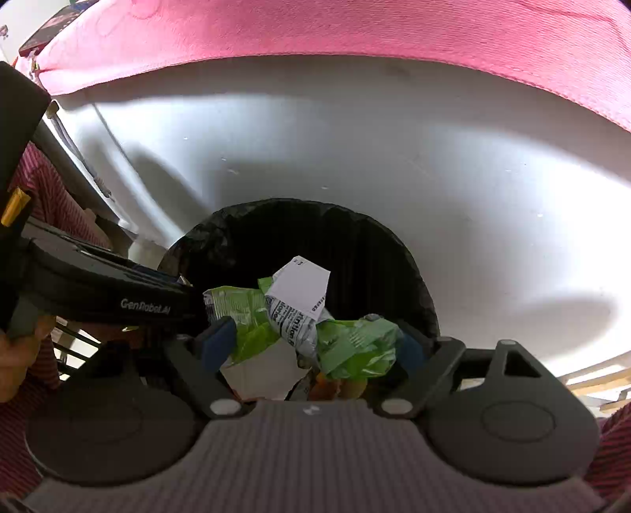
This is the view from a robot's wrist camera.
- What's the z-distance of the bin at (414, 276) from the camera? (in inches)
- It's 9.9 inches away.
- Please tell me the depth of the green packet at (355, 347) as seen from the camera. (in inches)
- 5.0 inches from the camera.
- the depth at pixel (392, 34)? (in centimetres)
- Depth: 9.9 centimetres.
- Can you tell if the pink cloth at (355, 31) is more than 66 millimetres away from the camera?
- Yes
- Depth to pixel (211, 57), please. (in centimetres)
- Close to 14.3 centimetres.
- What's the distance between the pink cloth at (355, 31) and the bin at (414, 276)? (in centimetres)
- Somewhere around 20.4 centimetres.
